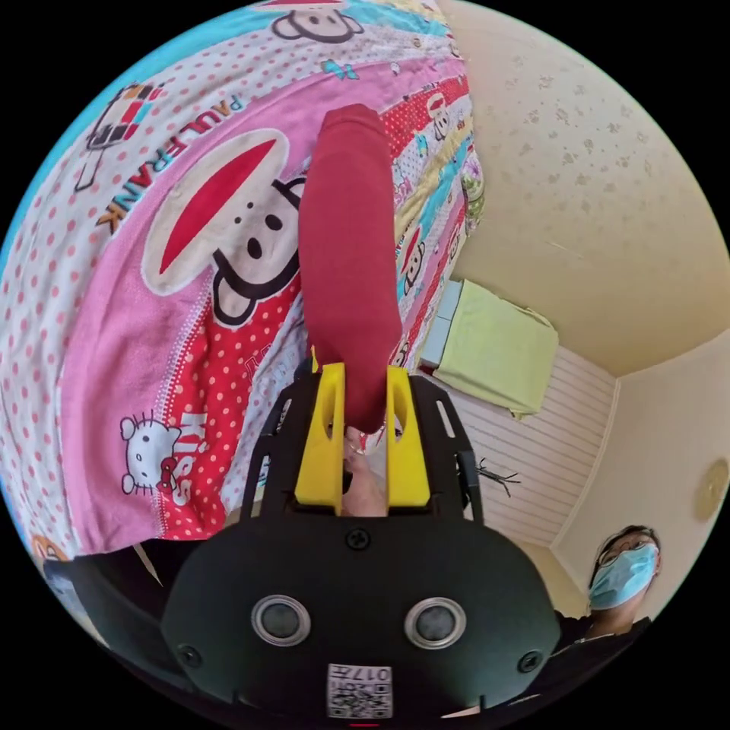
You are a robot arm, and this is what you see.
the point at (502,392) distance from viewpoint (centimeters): 179.6
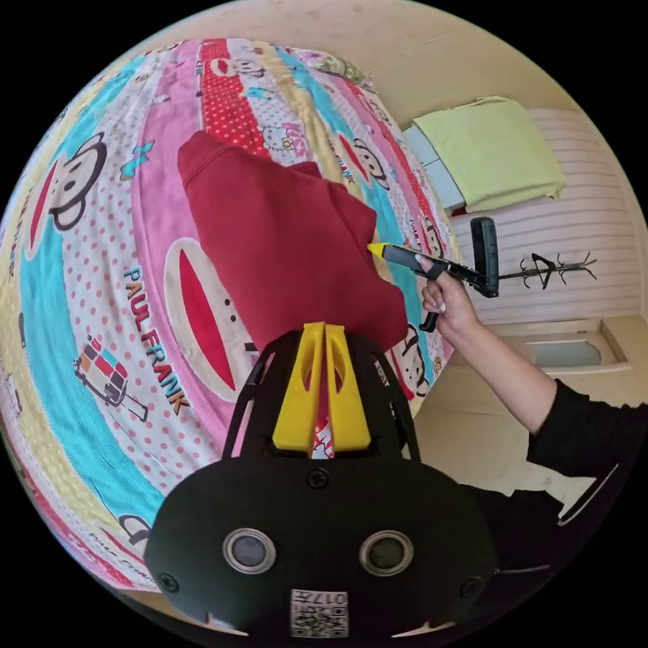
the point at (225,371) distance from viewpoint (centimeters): 20.5
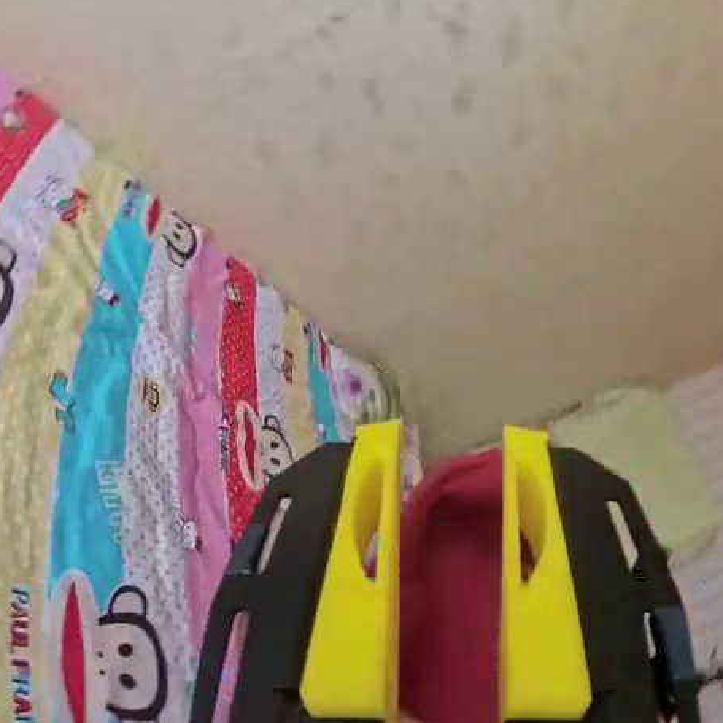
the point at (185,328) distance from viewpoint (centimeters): 93.3
